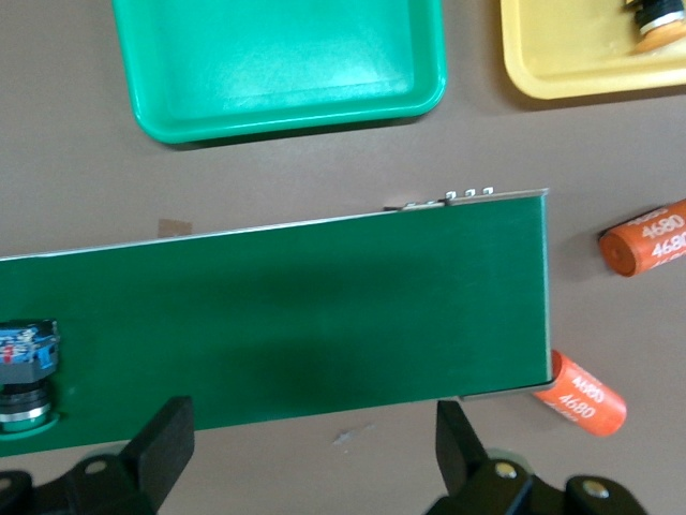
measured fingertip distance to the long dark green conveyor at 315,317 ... 5.8 inches.
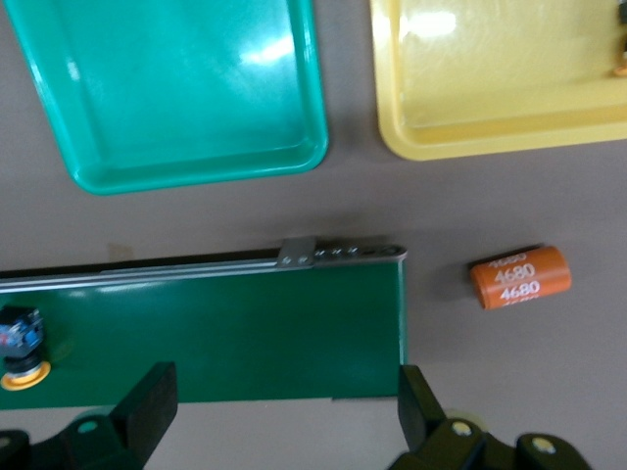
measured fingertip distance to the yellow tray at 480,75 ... 11.8 inches.
